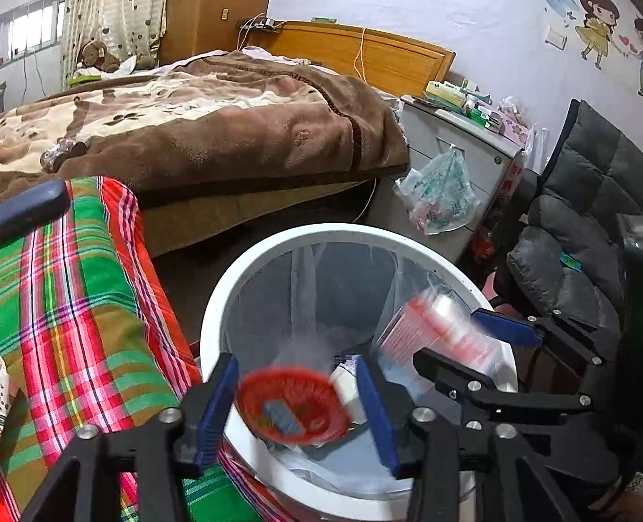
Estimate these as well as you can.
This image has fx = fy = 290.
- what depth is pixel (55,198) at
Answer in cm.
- about 19.7 cm
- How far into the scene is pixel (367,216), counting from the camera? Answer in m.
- about 1.092 m
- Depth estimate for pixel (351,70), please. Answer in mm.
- about 1199 mm
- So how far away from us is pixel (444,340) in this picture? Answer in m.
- about 0.167 m
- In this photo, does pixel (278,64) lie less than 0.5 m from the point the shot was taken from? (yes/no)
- no
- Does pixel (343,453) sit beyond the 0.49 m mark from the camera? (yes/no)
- no
